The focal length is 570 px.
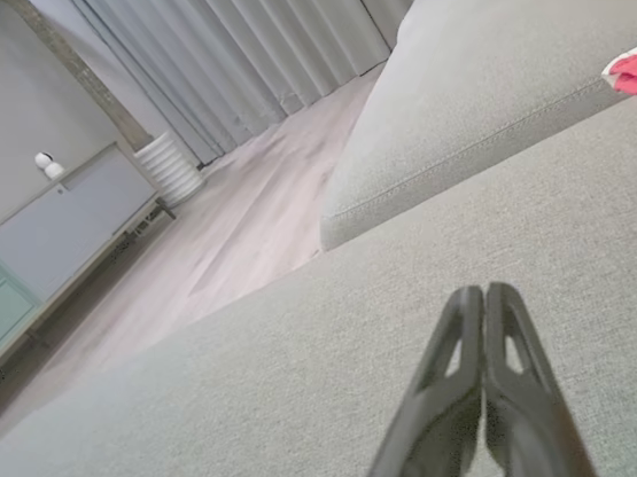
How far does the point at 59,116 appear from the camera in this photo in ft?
11.739

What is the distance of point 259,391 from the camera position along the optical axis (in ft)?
1.163

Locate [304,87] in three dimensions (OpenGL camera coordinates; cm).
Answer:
(-7.8, 102.4, -404.6)

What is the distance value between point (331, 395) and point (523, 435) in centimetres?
24.2

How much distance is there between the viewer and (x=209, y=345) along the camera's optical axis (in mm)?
479

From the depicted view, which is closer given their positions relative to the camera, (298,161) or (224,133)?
(298,161)

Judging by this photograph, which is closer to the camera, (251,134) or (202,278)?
(202,278)

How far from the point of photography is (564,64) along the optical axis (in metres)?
0.594

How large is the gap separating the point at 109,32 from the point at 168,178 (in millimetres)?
1207

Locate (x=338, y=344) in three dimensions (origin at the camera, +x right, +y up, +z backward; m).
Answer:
(0.011, -0.062, -0.338)

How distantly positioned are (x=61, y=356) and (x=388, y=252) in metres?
2.309

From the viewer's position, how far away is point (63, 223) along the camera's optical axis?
2.824 meters

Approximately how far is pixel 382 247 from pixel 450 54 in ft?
1.845

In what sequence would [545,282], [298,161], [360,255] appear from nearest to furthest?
1. [545,282]
2. [360,255]
3. [298,161]

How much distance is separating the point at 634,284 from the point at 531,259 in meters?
0.066

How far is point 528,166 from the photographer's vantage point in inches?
15.31

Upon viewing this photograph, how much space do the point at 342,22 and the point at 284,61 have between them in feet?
1.577

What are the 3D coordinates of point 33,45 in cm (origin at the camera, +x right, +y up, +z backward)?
(-152.3, 106.5, -364.7)

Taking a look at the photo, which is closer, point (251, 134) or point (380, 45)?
point (380, 45)

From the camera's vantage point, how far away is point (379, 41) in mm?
3775

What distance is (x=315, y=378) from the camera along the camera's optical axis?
322 mm

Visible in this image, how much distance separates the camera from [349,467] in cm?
24.8

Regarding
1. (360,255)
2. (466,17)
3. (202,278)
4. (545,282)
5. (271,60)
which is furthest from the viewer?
(271,60)
